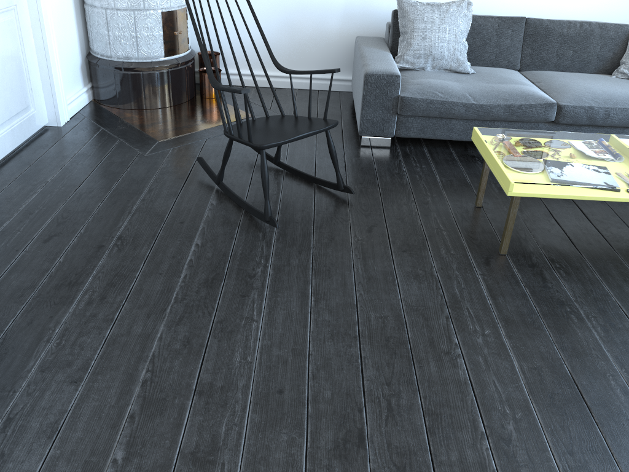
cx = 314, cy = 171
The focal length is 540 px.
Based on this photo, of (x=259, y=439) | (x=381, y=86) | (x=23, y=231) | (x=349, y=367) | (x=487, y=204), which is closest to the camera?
(x=259, y=439)

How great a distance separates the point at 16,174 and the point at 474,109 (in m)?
2.59

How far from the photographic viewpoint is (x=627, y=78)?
12.3ft

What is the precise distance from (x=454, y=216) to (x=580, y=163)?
30.5 ft

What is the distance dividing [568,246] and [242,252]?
4.89 ft

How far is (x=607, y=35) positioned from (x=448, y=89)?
1.41 meters

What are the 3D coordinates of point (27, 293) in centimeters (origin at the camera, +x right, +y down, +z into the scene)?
(-107, 45, 202)

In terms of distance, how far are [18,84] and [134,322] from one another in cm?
189

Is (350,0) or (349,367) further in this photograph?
(350,0)

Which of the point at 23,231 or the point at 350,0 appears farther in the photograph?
the point at 350,0

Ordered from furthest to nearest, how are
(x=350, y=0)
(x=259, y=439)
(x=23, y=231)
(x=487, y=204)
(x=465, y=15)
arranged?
(x=350, y=0) → (x=465, y=15) → (x=487, y=204) → (x=23, y=231) → (x=259, y=439)

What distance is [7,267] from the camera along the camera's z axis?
2151mm

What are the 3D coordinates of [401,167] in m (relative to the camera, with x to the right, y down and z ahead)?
(0.51, -0.02, 3.17)

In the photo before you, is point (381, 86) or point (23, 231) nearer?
point (23, 231)

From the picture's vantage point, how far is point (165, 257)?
7.43ft

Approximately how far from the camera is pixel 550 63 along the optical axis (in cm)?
386

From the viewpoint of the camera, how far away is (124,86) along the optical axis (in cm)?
373

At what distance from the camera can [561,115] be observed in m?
3.26

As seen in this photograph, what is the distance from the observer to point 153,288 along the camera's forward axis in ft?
6.83

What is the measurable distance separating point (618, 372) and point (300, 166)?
72.5 inches

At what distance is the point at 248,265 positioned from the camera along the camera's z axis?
225cm

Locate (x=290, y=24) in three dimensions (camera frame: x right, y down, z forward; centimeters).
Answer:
(-18, -114, 422)

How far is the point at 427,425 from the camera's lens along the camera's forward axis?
159 centimetres
